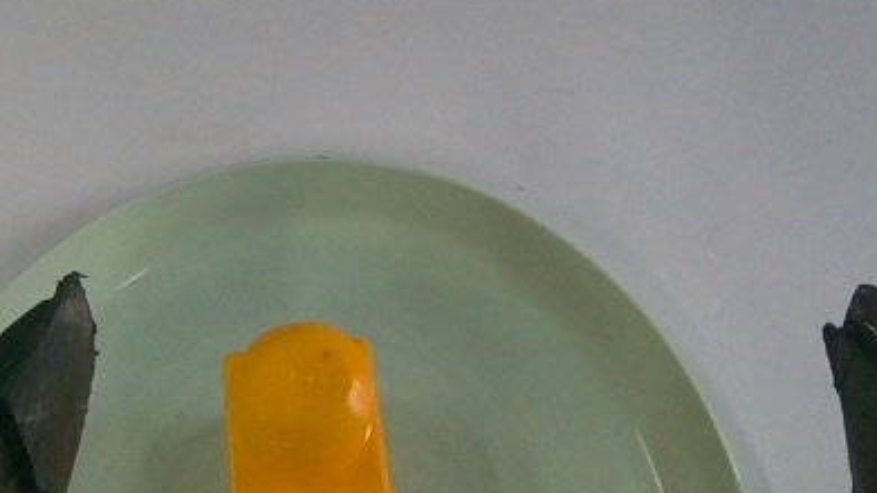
From the wrist camera, does the yellow block at [315, 491] show up left or right of the gripper? Tell me briefly. Answer: The yellow block at [315, 491] lies to the gripper's left.
The yellow block at [315, 491]: still ahead of the fingertips after they advance 2in in the direction they face? Answer: no
